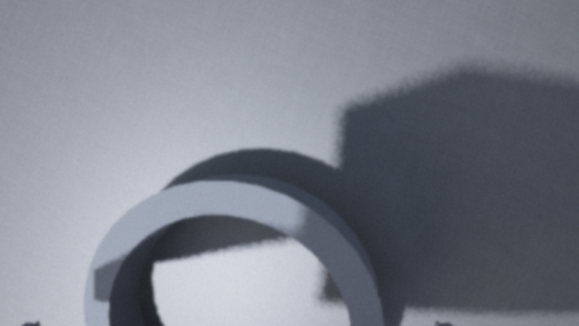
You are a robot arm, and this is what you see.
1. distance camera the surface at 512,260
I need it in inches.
6 in
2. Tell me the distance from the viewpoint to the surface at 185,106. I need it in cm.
15 cm
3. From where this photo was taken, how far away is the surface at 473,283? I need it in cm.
14 cm
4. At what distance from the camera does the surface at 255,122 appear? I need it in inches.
6 in
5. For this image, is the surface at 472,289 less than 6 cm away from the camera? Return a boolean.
false
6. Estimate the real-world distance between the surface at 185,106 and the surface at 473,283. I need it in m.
0.11 m
